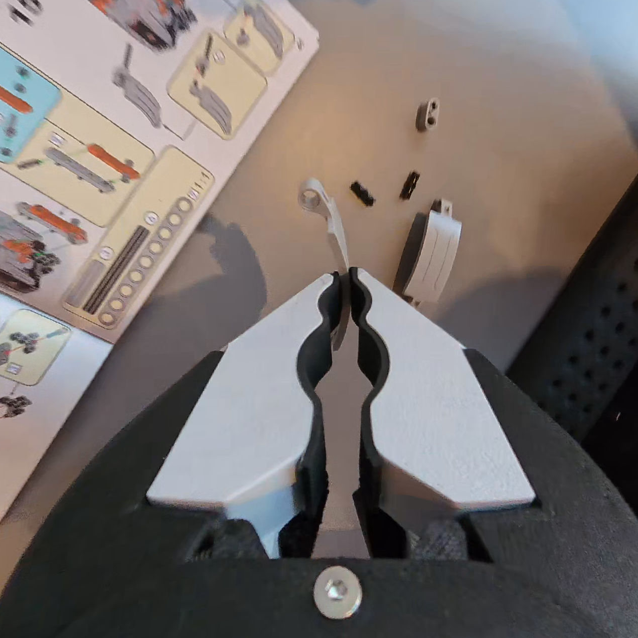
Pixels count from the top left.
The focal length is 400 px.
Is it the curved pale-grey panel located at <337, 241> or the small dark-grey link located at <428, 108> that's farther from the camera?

the small dark-grey link

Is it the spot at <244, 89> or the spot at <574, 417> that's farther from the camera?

the spot at <574, 417>

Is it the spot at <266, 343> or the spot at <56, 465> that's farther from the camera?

the spot at <56, 465>

